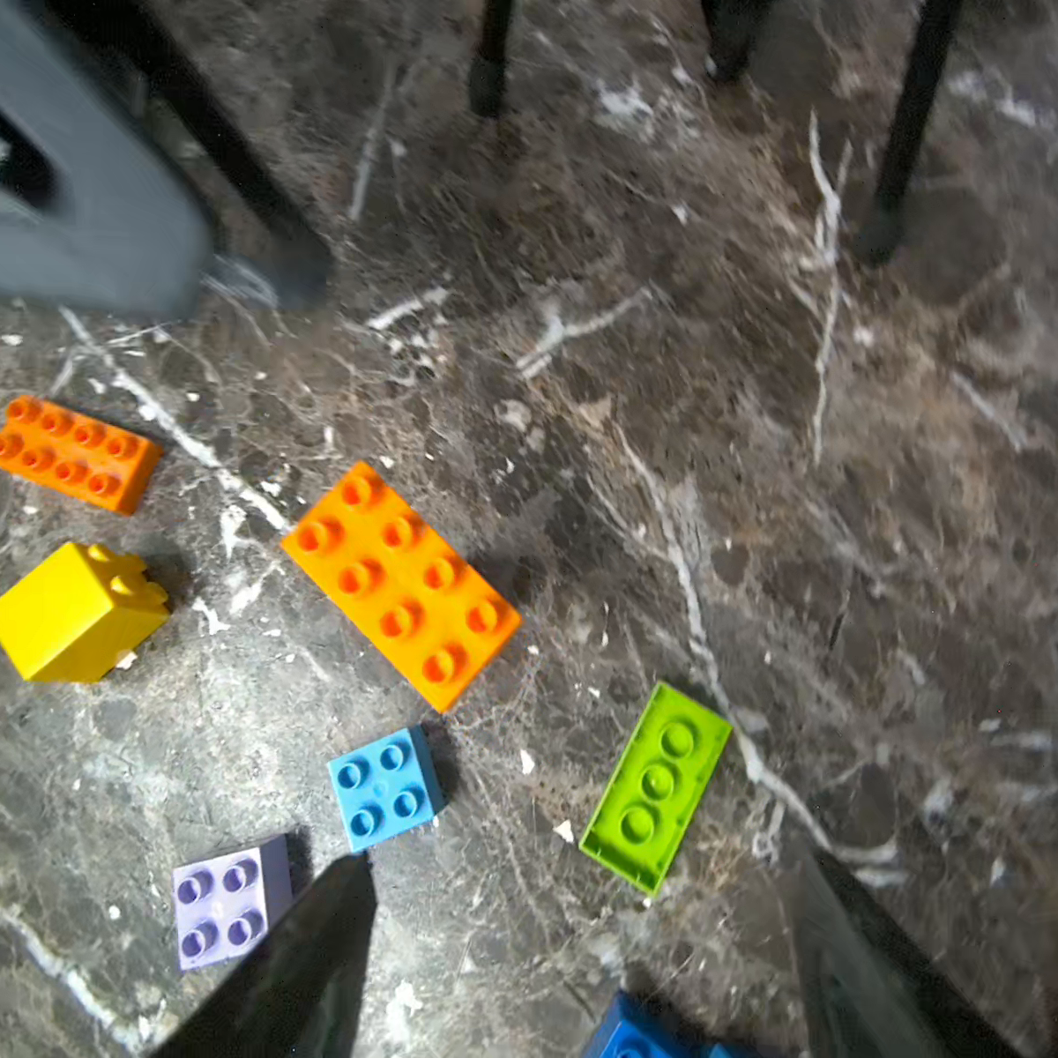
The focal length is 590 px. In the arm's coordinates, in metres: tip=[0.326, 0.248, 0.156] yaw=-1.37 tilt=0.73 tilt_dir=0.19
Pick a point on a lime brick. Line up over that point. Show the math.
Lime brick: pixel (653, 787)
Where the gripper would land: (572, 784)
Error right in the image ≈ 0.031 m
Error up in the image ≈ 0.001 m
Image right, in the arm's axes = (cos(yaw), sin(yaw)) = (cos(-1.37), sin(-1.37)) = (0.199, -0.980)
Image up, in the arm's axes = (-sin(yaw), cos(yaw)) = (0.980, 0.199)
Move = error right × image right + error up × image up = 0.031 × (0.199, -0.980) + 0.001 × (0.980, 0.199) = (0.007, -0.030) m
New position = tip + move = (0.326, 0.248) + (0.007, -0.030) = (0.333, 0.218) m
Distance to move = √(0.007² + (-0.030)²) = 0.031 m
Lined up already (within 0.02 m)? 0.031 ≥ 0.02, so no
